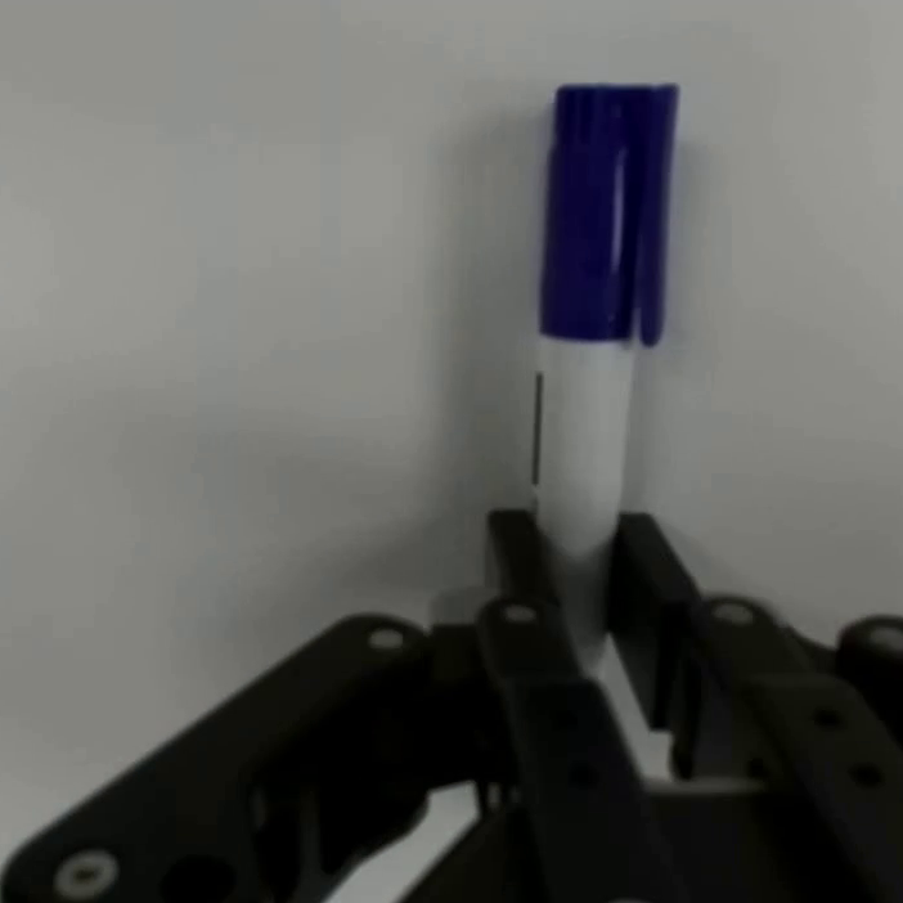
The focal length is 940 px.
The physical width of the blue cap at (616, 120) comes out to 18 mm.
